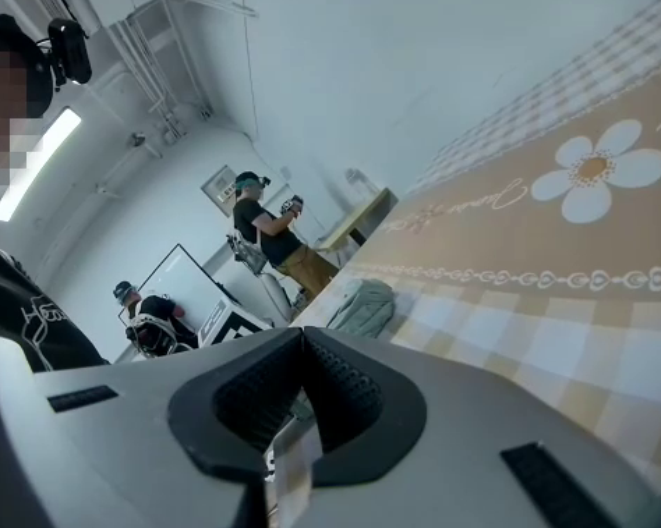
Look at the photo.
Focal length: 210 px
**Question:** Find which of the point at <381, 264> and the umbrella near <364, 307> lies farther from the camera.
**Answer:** That's the point at <381, 264>.

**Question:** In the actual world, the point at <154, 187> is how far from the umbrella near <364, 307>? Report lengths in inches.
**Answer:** It comes to 118.0 inches.

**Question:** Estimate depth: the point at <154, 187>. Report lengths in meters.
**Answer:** 2.000 meters or so.

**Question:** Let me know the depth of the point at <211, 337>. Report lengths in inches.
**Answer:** That's 8.2 inches.

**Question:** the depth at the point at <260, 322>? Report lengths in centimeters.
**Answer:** It's 23.1 centimeters away.

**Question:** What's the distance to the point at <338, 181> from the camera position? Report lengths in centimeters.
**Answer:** Approximately 176.5 centimeters.

